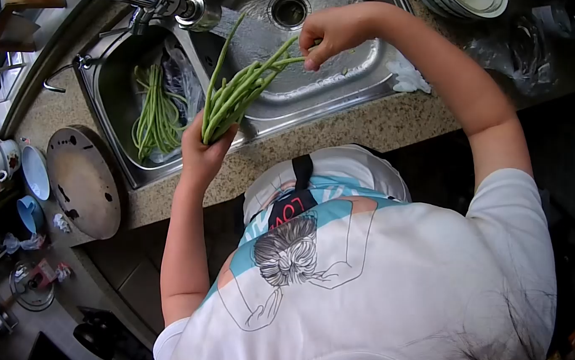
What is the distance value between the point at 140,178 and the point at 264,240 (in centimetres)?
54.8

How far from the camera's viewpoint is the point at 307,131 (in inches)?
19.47

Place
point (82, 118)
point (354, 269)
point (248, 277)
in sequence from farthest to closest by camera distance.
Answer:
point (82, 118), point (248, 277), point (354, 269)

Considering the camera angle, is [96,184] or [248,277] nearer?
[248,277]

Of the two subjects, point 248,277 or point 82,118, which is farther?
point 82,118

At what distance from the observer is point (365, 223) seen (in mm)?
204

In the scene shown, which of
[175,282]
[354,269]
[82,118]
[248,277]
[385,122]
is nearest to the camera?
[354,269]

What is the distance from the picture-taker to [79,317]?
0.994m

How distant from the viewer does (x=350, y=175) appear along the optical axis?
0.377 metres

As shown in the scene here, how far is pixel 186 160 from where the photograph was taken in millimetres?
349

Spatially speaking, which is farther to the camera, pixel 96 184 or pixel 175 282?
pixel 96 184

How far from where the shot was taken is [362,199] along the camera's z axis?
0.236 meters

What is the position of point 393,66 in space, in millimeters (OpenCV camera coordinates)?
(210, -219, 445)

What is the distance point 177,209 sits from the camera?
364 millimetres

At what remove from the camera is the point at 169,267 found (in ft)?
1.174

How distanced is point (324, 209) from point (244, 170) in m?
0.336

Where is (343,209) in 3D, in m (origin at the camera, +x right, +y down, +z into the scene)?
(0.050, 0.026, 0.226)

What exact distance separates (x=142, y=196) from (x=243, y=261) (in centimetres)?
51.2

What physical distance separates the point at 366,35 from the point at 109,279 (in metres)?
1.348

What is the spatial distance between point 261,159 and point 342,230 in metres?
0.346

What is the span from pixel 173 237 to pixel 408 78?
492mm

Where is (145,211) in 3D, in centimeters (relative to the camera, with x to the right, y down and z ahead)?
(-38.3, 8.5, 62.9)

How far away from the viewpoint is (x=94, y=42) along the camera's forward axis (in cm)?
46.9
